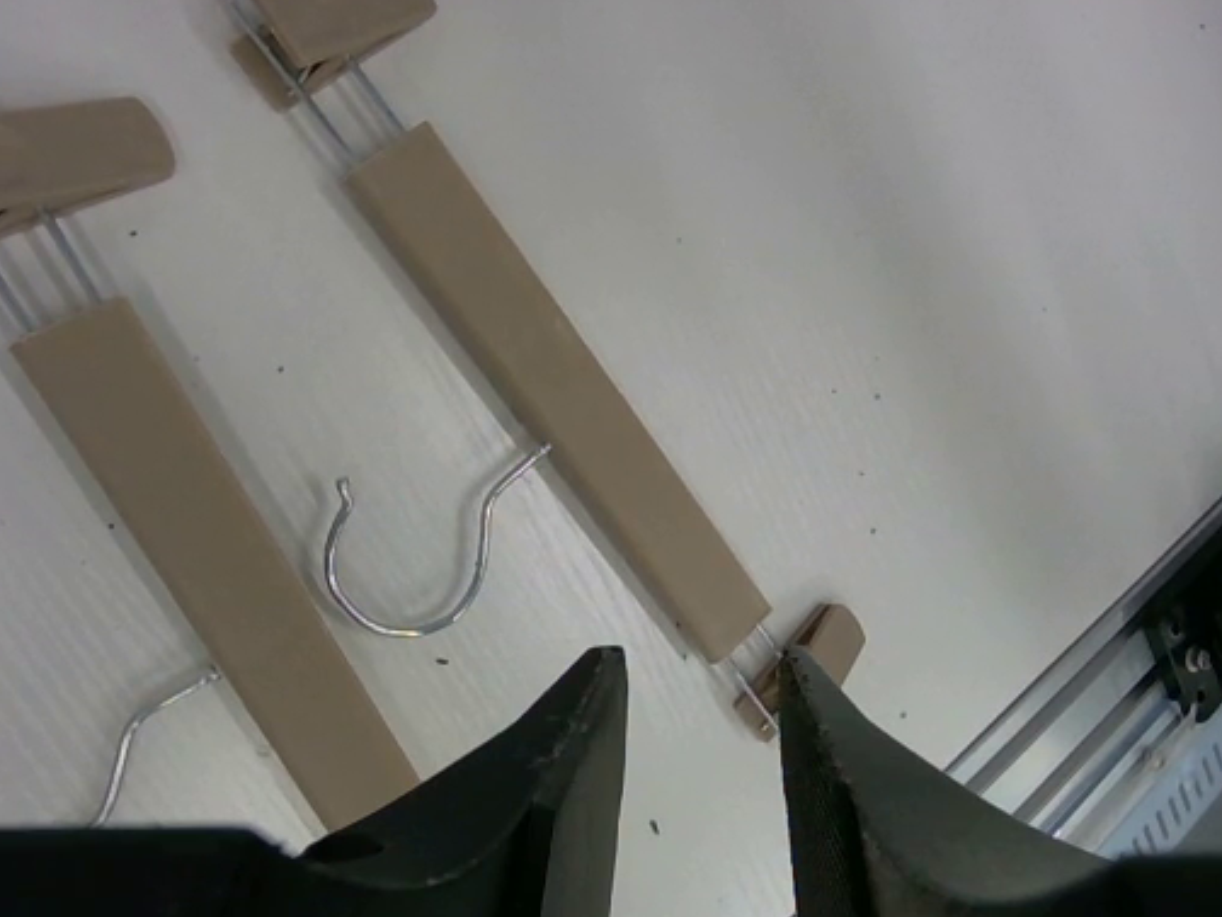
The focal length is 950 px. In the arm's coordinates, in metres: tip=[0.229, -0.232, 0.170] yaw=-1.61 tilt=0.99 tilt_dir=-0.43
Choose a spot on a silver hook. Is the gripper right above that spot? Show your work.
Silver hook: pixel (452, 614)
Going straight down, the gripper lands at: (440, 619)
Gap right in the picture: about 0.003 m
Gap up in the picture: about 0.001 m
Picture right, in the arm's axes = (cos(yaw), sin(yaw)) = (cos(-1.61), sin(-1.61)) = (-0.039, -0.999)
Picture up, in the arm's axes = (-sin(yaw), cos(yaw)) = (0.999, -0.039)
Move = gap right * picture right + gap up * picture up = 0.003 * (-0.039, -0.999) + 0.001 * (0.999, -0.039) = (0.001, -0.003) m
Goal = tip + move = (0.229, -0.232) + (0.001, -0.003) = (0.230, -0.235) m
Length of the move = sqrt(0.001^2 + (-0.003)^2) = 0.003 m
Lined up (within 0.02 m)? 0.003 < 0.02, so yes
